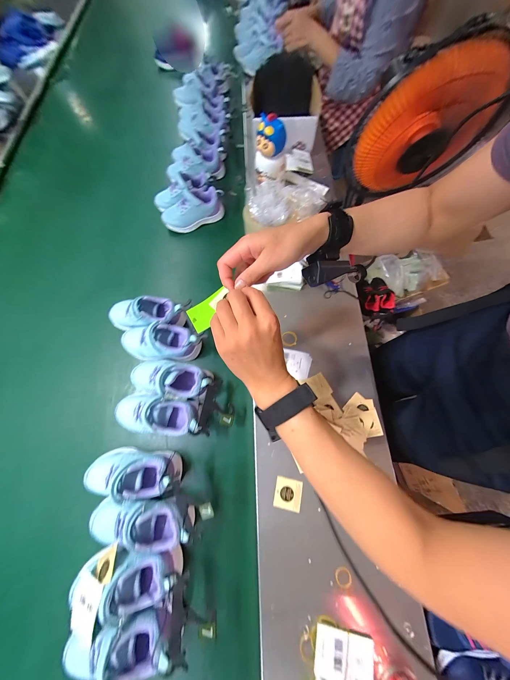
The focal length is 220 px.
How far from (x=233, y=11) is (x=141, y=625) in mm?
2141

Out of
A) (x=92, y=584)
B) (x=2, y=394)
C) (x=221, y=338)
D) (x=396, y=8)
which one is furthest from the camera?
(x=396, y=8)

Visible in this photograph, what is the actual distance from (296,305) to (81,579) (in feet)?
2.19

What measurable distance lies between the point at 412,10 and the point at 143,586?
4.863 ft

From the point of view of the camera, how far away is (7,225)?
85.3 centimetres

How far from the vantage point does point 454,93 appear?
16.76 inches

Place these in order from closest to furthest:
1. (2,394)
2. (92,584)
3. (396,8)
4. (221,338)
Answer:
1. (221,338)
2. (92,584)
3. (2,394)
4. (396,8)

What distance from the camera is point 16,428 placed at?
0.49m

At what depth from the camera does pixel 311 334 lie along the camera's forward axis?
2.068 ft

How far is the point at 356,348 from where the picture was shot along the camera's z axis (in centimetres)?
61.2

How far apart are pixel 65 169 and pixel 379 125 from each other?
135.8 centimetres

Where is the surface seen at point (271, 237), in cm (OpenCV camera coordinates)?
(1.9, -11.9, 25.0)

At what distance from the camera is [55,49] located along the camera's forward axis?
3.543 feet

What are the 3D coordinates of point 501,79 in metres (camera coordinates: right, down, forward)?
(0.480, -0.507, 0.420)

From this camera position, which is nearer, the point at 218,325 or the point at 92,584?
the point at 218,325

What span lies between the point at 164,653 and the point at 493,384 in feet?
2.02

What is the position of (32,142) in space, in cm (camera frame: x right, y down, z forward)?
(-89.7, -79.6, 87.1)

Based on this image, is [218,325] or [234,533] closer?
[218,325]

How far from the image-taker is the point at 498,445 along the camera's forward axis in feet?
1.05

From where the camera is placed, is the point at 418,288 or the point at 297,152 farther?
the point at 418,288

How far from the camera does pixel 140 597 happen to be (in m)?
0.32

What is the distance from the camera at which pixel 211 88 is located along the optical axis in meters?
0.78

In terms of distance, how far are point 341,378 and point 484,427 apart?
0.29 meters
